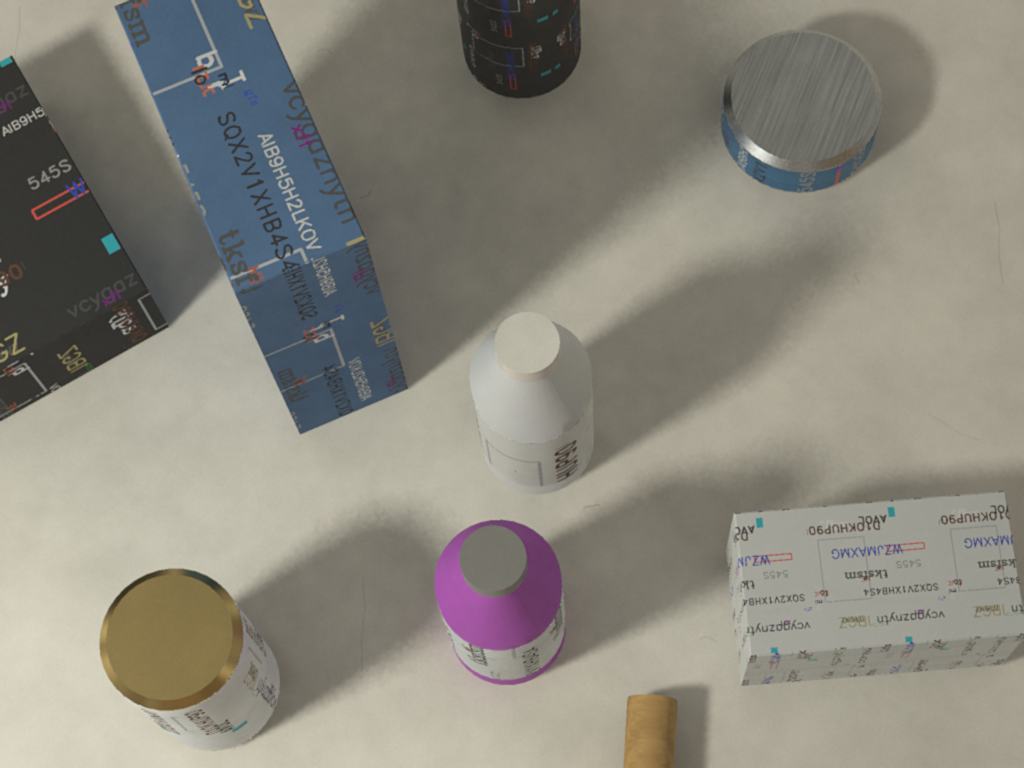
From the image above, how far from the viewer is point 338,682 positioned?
1.064 metres

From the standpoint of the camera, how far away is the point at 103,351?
1.112 m

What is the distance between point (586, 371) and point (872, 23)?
0.311m

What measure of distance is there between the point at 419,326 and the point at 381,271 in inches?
1.52

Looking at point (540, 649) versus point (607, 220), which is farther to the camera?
point (607, 220)

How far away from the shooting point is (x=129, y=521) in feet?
3.597

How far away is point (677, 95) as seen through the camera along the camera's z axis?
1162 millimetres

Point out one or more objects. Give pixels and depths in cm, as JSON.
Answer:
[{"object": "can", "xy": [800, 110], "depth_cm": 111.8}]

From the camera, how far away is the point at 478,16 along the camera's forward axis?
1086 millimetres

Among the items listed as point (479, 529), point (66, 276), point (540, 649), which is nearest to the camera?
point (479, 529)

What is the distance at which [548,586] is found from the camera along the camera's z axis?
3.159 ft

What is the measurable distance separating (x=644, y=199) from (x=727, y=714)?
0.285 m

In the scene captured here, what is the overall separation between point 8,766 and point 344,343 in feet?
0.909

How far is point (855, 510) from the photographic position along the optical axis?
1.005 m

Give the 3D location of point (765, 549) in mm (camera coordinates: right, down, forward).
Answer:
(121, 79, 1000)

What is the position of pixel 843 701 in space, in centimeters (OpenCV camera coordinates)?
(16.6, 15.9, 104.9)

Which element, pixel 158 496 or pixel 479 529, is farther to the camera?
pixel 158 496

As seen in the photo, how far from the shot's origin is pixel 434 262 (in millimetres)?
1136
